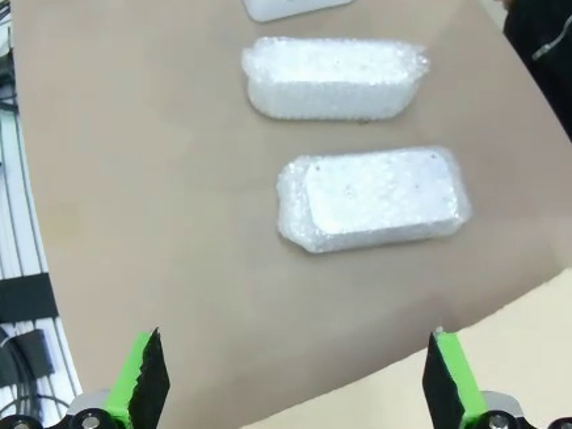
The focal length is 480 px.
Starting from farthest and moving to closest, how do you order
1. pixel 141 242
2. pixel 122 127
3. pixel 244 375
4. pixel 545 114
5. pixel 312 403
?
pixel 545 114, pixel 122 127, pixel 141 242, pixel 244 375, pixel 312 403

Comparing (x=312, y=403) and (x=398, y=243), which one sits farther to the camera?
(x=398, y=243)

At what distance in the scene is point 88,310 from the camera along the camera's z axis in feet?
1.38

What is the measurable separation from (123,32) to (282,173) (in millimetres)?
279

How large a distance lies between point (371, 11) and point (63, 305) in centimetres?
48.4

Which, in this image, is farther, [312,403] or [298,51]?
[298,51]

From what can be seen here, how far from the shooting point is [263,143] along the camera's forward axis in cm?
48.1

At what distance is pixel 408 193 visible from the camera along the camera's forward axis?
41.4 cm

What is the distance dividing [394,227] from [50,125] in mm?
379

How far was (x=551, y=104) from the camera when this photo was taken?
63.6cm

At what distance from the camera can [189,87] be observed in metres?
0.50

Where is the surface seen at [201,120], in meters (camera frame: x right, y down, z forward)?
(-0.088, -0.099, 0.486)

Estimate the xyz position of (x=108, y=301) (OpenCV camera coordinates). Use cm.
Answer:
(-16.8, 8.3, 42.3)

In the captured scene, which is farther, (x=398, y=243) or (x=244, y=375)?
(x=398, y=243)

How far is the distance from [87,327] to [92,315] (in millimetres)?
13

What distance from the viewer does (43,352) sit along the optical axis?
1.736 feet

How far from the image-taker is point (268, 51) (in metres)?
0.42

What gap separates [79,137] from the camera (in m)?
0.47

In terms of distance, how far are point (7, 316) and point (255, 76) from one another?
436 millimetres

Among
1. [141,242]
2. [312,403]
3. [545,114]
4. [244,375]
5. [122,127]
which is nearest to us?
[312,403]

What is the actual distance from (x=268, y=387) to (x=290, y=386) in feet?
0.07

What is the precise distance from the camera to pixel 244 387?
406mm

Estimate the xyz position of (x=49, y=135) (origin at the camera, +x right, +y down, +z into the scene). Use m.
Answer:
(-0.260, -0.086, 0.474)
